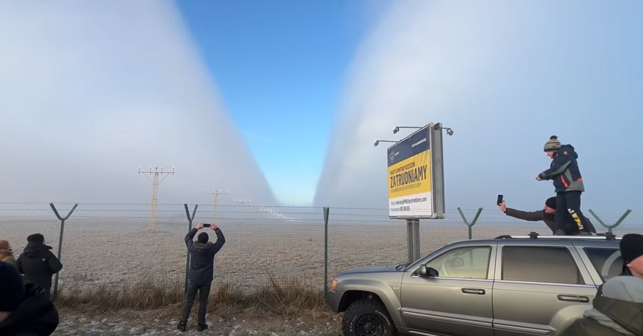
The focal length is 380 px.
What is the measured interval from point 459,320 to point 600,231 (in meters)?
9.52

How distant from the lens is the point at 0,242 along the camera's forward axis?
546 centimetres

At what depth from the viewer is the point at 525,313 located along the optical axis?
14.2 feet

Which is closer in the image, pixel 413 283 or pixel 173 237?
pixel 413 283

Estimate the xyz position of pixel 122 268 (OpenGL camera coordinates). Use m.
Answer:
(-6.62, -3.35, -12.75)

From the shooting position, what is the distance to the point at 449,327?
15.9 feet

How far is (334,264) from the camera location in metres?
13.8

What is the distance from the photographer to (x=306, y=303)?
7.59m

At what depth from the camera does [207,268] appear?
6457 millimetres

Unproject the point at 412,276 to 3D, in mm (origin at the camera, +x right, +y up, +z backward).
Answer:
(1273, -1521, -5359)

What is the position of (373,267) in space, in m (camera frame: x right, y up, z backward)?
(0.85, -1.64, -6.26)

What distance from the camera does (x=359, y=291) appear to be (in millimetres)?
5953

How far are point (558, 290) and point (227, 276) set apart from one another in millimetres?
9088

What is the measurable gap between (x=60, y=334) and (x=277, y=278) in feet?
14.1

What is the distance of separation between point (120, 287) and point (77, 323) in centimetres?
165

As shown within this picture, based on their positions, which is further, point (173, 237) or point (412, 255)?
point (173, 237)

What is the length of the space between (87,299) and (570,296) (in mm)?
8264

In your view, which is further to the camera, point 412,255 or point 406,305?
point 412,255

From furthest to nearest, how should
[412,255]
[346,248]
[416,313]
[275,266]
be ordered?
[346,248] > [275,266] > [412,255] > [416,313]

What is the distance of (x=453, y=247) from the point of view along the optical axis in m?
5.24

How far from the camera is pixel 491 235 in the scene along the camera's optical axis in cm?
1111

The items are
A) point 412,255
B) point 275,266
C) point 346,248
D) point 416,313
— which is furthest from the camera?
point 346,248

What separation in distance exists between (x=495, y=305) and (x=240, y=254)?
14.2 meters
